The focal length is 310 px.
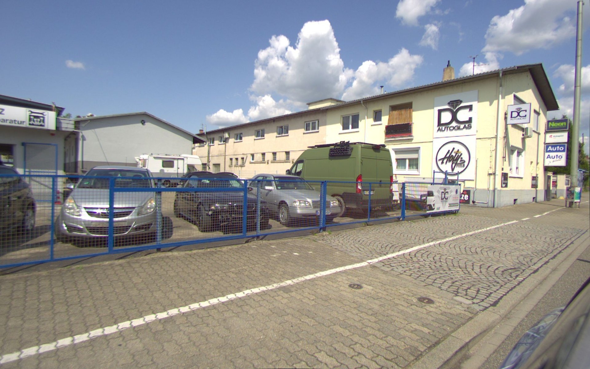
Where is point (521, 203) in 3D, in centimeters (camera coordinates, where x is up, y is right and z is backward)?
(-132, 1433, -1897)

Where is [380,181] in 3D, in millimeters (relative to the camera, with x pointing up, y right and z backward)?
(-5, 2705, -9226)

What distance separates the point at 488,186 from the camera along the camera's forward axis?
17193mm

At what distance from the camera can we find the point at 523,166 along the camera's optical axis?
64.3 feet

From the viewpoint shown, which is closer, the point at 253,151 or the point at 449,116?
the point at 449,116

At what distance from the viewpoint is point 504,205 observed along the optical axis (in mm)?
16730

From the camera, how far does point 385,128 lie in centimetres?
2214

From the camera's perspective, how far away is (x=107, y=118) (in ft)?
96.5

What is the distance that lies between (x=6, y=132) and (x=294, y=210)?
34.7 feet

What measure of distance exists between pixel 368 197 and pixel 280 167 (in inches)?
908

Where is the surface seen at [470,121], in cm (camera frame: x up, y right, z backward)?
(339, 1056, -1794)

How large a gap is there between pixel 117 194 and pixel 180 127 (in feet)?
98.4

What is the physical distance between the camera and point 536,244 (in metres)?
7.26

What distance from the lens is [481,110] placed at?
1746cm

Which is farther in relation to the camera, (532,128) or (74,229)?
(532,128)

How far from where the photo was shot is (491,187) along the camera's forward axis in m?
17.1

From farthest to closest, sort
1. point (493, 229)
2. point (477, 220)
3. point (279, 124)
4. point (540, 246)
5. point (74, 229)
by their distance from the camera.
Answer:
point (279, 124) → point (477, 220) → point (493, 229) → point (540, 246) → point (74, 229)

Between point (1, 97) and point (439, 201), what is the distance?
76312 millimetres

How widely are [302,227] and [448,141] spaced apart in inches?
591

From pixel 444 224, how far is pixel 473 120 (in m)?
11.0

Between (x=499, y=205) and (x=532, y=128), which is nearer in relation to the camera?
(x=499, y=205)

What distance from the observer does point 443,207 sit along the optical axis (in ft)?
39.9

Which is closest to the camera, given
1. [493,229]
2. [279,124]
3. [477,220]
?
[493,229]
